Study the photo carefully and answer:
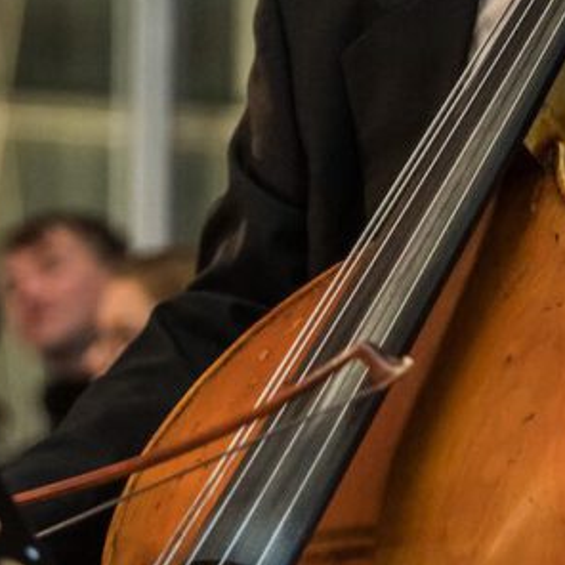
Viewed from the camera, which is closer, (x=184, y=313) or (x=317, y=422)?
(x=317, y=422)

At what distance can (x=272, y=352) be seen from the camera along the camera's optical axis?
13.5 ft

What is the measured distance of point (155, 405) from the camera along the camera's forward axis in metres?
4.67

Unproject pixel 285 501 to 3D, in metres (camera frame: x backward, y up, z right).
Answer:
(-3.80, -0.16, 0.00)

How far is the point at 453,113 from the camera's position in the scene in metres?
4.20

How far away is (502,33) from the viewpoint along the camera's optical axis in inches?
167

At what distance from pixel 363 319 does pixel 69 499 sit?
577 mm

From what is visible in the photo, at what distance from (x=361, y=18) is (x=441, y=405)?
1066 mm

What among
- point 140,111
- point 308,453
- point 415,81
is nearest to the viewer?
point 308,453

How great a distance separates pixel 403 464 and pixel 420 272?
0.15m

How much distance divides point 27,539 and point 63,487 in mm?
700

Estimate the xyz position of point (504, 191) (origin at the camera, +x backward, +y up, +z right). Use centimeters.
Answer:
(-406, 7, 17)

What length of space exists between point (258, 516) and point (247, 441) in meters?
0.08

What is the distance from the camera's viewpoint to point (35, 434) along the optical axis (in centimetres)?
1435

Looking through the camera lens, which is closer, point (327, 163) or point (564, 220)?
point (564, 220)

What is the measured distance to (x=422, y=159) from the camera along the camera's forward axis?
4.22 metres

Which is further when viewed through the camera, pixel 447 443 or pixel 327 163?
pixel 327 163

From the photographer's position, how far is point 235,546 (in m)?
3.81

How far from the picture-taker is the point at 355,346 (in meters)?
3.78

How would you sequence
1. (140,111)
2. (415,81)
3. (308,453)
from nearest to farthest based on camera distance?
(308,453) → (415,81) → (140,111)

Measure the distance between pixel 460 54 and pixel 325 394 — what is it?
2.86ft

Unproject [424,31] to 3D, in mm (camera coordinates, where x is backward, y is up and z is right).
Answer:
(-4778, 226, 128)

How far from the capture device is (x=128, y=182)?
14.5 m
